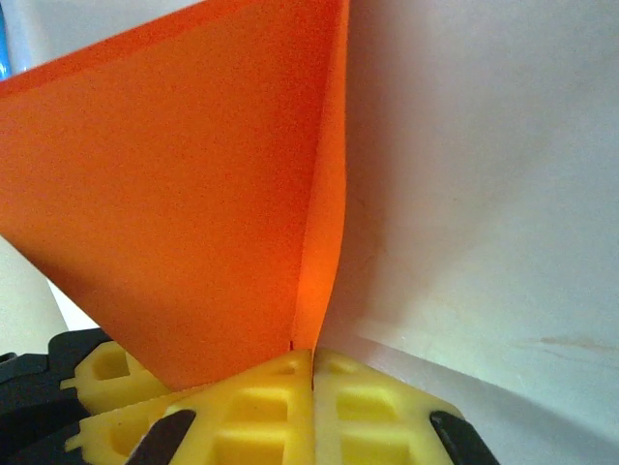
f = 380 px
Query: what is distance of the point at (88, 413) to the camera
Result: 11 cm
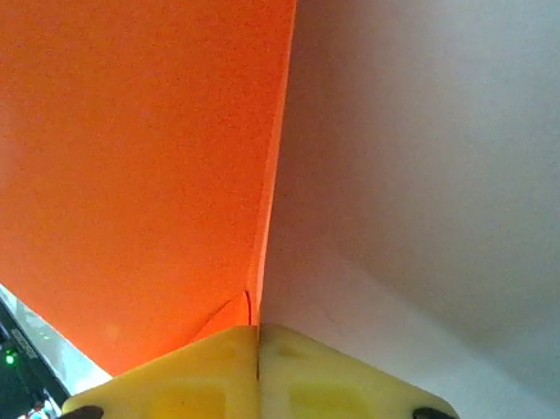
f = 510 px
Query: what is distance of the point at (374, 108) to the camera
Result: 9 cm
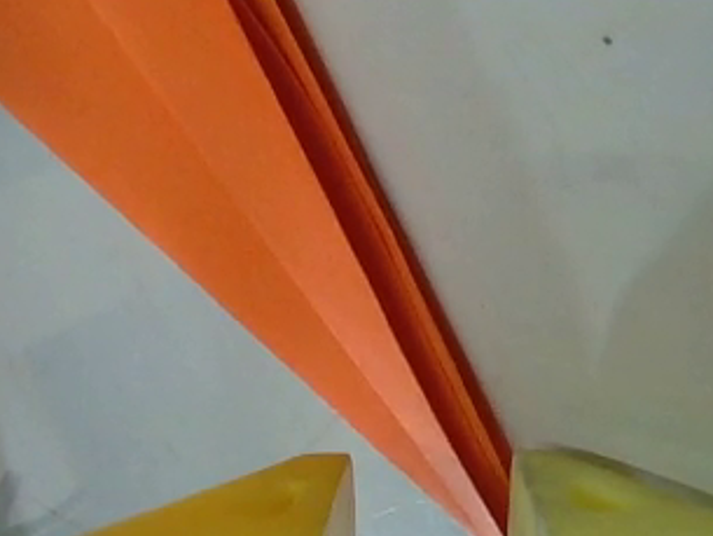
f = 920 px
Query: what is distance of the point at (209, 118) to the camera
Result: 11 cm
